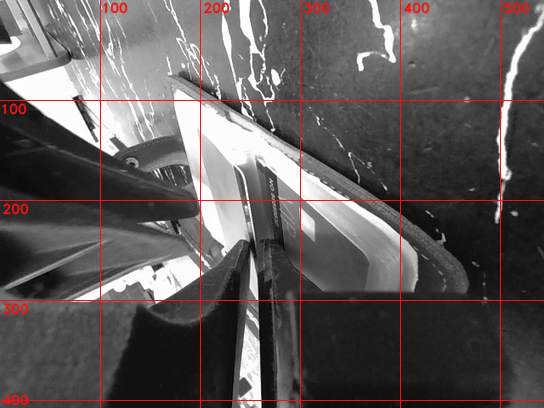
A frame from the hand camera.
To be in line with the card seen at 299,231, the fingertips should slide 0.02 meters right.
